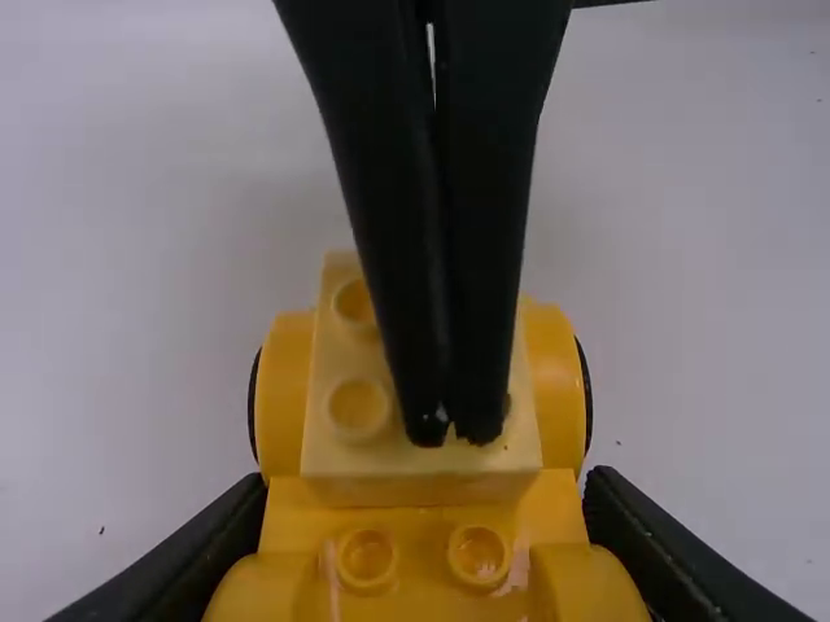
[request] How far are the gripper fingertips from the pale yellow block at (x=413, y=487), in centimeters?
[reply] 2.7
